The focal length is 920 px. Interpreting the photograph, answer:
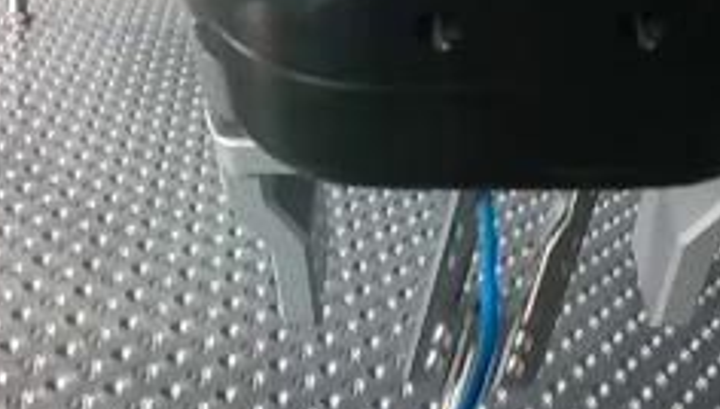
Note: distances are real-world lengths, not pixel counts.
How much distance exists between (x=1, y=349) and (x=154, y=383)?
0.194 ft

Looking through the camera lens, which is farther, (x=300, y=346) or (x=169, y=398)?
(x=300, y=346)

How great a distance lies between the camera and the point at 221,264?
0.43 metres

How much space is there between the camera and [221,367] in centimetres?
36.4

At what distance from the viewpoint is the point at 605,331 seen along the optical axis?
0.43 metres

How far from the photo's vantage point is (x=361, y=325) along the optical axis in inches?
15.90

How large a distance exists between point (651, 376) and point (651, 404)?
2.2 centimetres

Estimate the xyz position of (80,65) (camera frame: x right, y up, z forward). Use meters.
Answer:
(-0.174, 0.086, 0.601)

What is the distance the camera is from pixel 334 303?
415mm

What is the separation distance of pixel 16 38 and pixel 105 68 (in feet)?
0.21

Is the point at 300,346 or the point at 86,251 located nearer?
the point at 300,346

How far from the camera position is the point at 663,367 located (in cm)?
41.7

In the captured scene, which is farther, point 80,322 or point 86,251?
point 86,251

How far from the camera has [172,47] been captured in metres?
0.66

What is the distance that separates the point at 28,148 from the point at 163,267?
4.95 inches

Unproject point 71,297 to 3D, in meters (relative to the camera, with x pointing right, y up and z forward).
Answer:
(-0.118, -0.038, 0.387)

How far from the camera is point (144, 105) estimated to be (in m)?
0.56

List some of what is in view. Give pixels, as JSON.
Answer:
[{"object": "blue cable", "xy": [486, 267]}]
